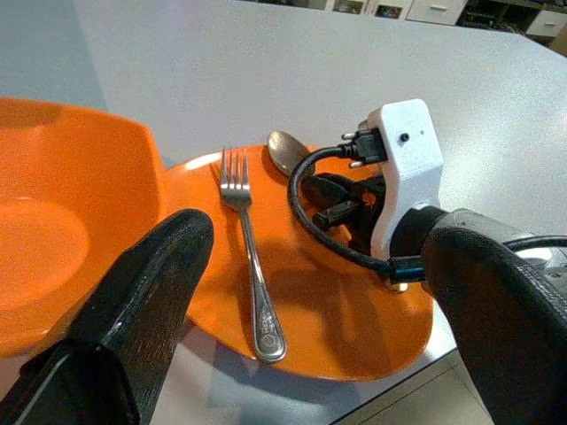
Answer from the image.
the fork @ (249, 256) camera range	9.5 inches
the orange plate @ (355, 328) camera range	9.0 inches
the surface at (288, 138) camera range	13.6 inches
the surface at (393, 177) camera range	8.5 inches
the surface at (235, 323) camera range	8.4 inches
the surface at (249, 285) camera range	9.3 inches
